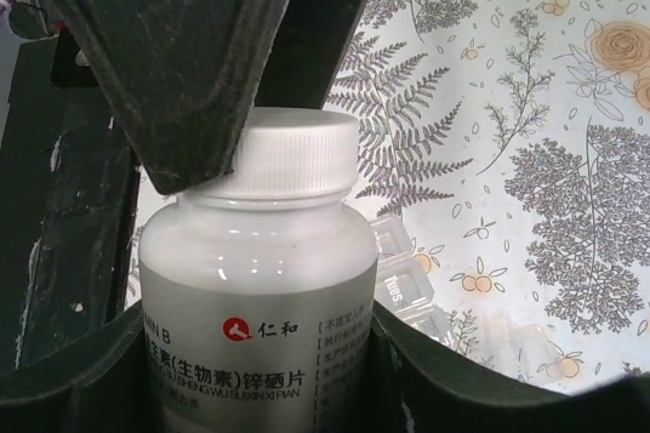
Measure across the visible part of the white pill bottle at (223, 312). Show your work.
Physical span ≈ 4.6 cm
Opposite edges: (143, 312), (371, 312)
Span in the image = 371 − 143 = 228 px
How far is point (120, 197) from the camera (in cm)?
35.7
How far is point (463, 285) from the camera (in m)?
0.281
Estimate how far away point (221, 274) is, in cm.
8.2
